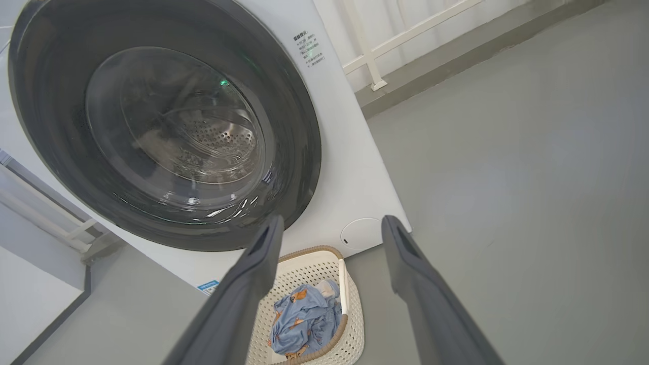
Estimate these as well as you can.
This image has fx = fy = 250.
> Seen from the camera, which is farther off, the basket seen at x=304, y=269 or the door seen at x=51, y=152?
The basket.
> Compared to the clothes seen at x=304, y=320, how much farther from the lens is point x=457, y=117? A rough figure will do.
Approximately 42 cm.
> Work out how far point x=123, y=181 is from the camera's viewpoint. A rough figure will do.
Approximately 46 cm.
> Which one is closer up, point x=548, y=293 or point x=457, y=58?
Point x=548, y=293.
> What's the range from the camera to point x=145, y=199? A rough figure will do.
Approximately 48 cm.
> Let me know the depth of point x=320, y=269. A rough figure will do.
Approximately 57 cm.
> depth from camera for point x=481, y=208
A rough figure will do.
Approximately 58 cm.
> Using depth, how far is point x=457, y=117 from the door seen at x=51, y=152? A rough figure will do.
Approximately 106 cm.
